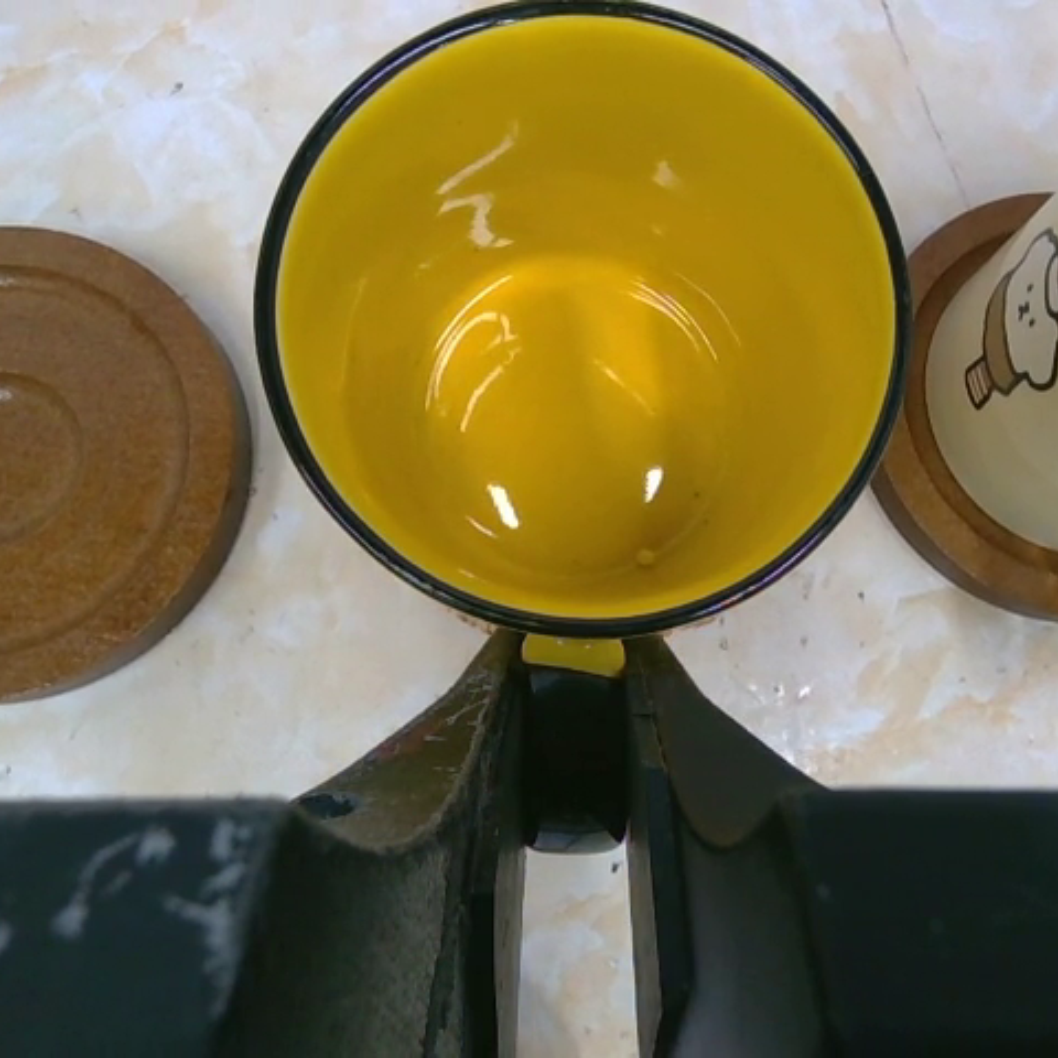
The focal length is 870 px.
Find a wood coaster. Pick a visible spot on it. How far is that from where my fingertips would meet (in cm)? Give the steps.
Where the fingertips would meet: at (584, 653), depth: about 14.9 cm
Wood coaster: at (73, 417), depth: about 19.4 cm
Forward = object depth - fingertip depth = 19.4 - 14.9 = 4.5 cm
Right of the fingertips: about -11.7 cm
Down from the fingertips: about -4.7 cm
Total distance = sqrt(forward^2 + right^2 + down^2) = sqrt(4.5^2 + (-11.7)^2 + (-4.7)^2) = 13.4 cm
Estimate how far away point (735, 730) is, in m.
0.100
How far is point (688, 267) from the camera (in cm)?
15.2
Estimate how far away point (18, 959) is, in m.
0.030
